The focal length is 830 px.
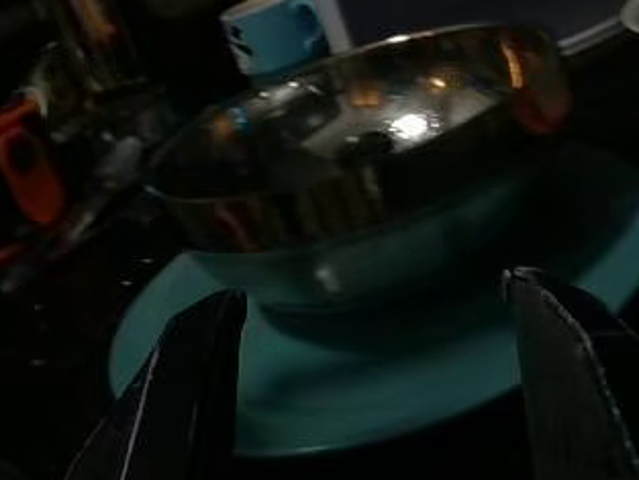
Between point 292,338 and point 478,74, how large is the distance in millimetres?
132

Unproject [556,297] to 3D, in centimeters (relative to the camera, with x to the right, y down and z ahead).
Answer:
(2.7, 0.6, 9.6)

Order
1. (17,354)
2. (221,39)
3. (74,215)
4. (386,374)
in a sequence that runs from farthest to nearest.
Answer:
(221,39) > (74,215) > (17,354) > (386,374)

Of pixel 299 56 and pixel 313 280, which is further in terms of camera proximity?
pixel 299 56

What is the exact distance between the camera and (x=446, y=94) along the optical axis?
34.5 cm

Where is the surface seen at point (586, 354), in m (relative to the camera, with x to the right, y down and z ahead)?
(0.028, 0.012, 0.086)

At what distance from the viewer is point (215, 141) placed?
1.186 feet

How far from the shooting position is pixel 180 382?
84mm

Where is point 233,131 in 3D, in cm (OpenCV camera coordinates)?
(-3.8, -4.9, 36.6)

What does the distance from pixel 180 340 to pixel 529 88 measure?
20.0cm

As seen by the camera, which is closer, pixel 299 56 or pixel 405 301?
pixel 405 301

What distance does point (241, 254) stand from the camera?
273 millimetres

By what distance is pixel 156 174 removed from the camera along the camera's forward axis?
1.049ft

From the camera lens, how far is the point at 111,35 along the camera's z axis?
727mm

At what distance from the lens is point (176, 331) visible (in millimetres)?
93

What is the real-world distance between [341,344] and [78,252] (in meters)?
0.270

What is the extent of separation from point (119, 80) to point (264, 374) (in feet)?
1.716

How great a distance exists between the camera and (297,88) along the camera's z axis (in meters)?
0.376

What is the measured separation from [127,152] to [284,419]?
442 millimetres

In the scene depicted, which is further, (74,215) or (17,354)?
(74,215)

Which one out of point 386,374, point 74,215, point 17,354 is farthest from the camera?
point 74,215

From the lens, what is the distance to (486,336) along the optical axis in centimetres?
25.7

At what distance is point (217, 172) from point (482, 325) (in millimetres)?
140
